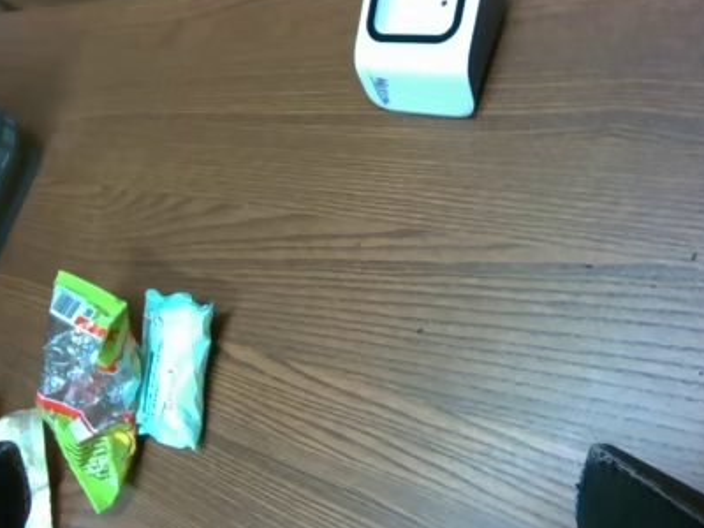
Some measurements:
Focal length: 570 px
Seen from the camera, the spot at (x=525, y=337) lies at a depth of 14.9 in.
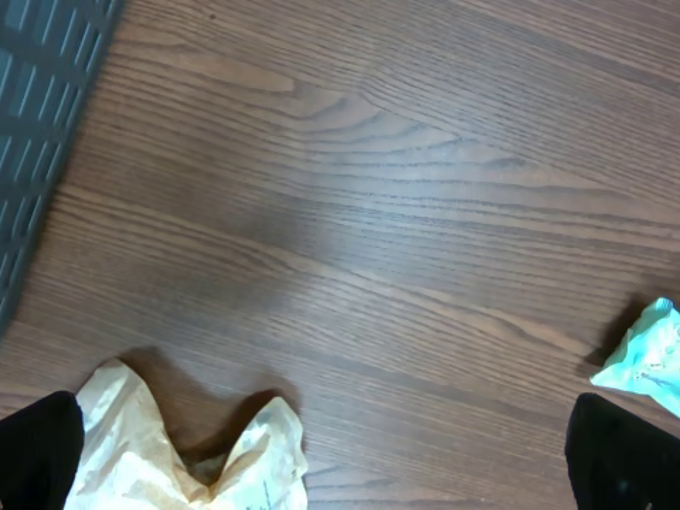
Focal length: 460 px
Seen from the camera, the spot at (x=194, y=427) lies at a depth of 14.4 in.
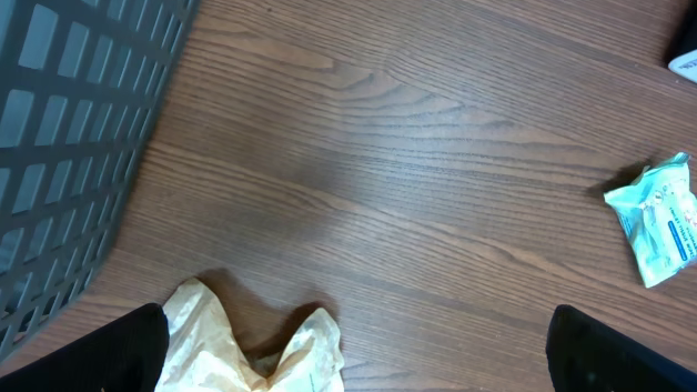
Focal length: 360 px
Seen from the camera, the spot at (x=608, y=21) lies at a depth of 13.5 in.
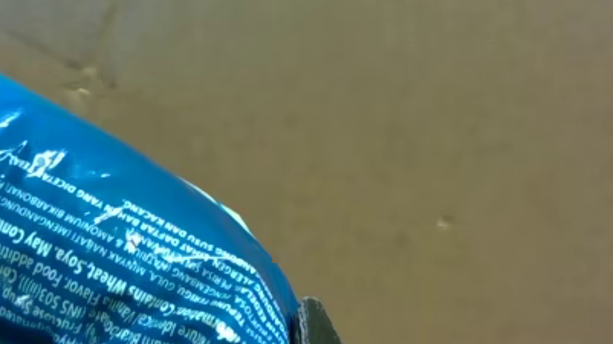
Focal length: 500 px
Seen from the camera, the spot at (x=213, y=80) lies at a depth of 8.2 in.
